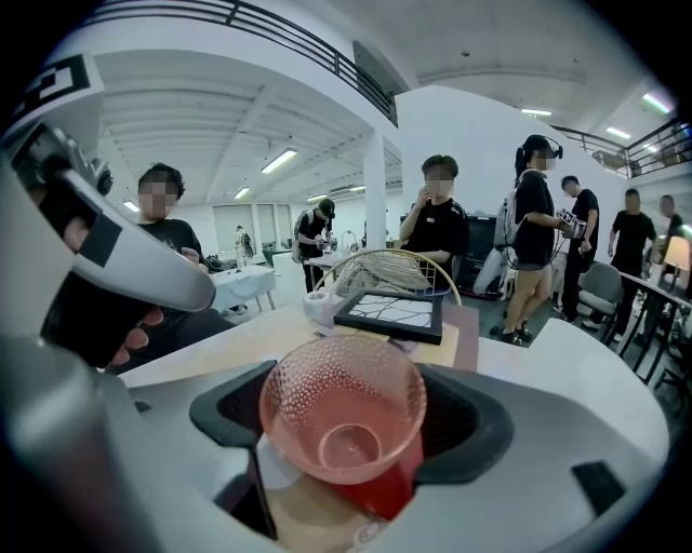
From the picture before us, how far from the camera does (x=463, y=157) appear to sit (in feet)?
5.974

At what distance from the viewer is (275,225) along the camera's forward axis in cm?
481.3

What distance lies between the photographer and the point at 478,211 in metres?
1.891

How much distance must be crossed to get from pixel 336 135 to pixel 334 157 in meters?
0.536

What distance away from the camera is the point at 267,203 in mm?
4594

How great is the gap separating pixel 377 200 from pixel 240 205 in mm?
4650

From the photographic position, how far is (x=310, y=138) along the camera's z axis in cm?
223.5

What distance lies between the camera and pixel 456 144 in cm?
181.3

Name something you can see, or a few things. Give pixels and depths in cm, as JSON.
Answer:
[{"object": "cup", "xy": [344, 402], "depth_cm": 9.6}]

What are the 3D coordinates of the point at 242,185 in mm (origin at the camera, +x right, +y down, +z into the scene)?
(-2728, -2491, 3518)

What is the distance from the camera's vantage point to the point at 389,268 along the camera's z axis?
3.170 ft

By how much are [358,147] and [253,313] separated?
10.773ft

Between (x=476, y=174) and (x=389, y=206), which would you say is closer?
(x=476, y=174)

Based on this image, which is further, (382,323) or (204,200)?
(204,200)

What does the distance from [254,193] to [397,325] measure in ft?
18.516

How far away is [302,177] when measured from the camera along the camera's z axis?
12.362 feet

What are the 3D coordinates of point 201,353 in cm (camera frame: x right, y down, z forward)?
(-24.6, 12.6, 20.9)

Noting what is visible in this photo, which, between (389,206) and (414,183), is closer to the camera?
(414,183)
